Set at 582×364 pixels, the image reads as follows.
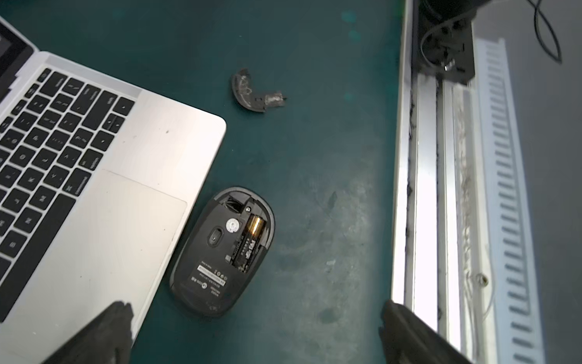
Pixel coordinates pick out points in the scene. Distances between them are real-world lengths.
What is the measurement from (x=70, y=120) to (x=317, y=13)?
0.305 metres

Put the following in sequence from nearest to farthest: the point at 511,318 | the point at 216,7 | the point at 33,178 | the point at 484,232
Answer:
1. the point at 33,178
2. the point at 511,318
3. the point at 484,232
4. the point at 216,7

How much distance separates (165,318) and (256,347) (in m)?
0.074

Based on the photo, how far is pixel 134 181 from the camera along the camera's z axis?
0.215 meters

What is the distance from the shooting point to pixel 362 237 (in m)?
0.250

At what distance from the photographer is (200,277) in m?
0.187

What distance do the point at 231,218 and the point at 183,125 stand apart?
105 mm

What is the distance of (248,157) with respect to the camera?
25.1 centimetres

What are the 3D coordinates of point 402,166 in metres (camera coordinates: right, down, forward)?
(0.110, -0.016, 0.282)

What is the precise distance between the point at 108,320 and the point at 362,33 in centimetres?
36.6

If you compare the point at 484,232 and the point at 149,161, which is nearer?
the point at 149,161

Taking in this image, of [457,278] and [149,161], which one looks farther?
[457,278]

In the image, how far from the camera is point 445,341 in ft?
0.266

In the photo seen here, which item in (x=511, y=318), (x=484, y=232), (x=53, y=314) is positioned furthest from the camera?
(x=484, y=232)

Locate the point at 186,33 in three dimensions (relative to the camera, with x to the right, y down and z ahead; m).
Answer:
(-0.122, -0.162, 0.283)

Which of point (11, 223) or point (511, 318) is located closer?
point (11, 223)

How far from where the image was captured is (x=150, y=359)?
185mm

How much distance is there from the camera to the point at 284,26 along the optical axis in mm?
315

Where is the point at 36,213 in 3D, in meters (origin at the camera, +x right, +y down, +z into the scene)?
(-0.210, 0.025, 0.190)

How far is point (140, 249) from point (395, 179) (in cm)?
24.5

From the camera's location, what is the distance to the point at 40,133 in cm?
20.9

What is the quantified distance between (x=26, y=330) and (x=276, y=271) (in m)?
0.188

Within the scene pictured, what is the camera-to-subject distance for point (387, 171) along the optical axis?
27.7 cm
